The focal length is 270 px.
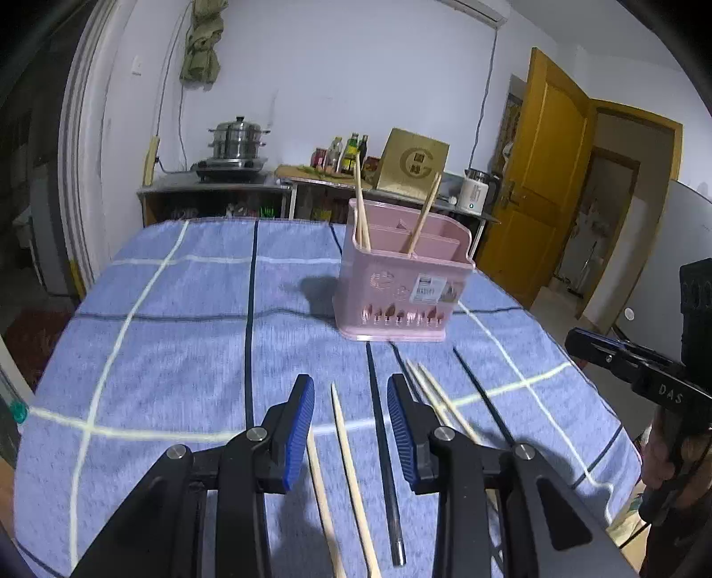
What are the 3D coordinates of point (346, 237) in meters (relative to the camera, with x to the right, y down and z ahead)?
(-0.008, -0.087, 0.317)

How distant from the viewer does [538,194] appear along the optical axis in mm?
1342

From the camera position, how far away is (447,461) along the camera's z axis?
2.60 inches

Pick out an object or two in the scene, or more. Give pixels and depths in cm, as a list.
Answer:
- dark pen-like stick [386, 467]: 19.5 cm

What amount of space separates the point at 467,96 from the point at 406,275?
1.807 metres

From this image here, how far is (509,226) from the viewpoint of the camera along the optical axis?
1.441 m

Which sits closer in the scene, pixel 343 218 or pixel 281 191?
pixel 281 191

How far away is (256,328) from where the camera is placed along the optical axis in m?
0.290

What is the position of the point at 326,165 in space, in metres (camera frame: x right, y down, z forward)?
(-0.150, -0.843, 1.421)

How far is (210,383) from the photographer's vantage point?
221 millimetres

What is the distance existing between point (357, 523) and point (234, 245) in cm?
46.4

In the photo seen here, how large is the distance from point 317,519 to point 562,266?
159.10 inches

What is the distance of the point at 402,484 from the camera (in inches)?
7.22

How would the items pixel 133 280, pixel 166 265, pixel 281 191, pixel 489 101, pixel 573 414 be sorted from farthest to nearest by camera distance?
1. pixel 489 101
2. pixel 281 191
3. pixel 166 265
4. pixel 133 280
5. pixel 573 414

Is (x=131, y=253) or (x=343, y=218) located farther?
(x=343, y=218)

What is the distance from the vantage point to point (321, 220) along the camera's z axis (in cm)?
151.0

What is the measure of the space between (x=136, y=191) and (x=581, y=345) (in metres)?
1.448

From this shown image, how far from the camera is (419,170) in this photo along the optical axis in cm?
113.1
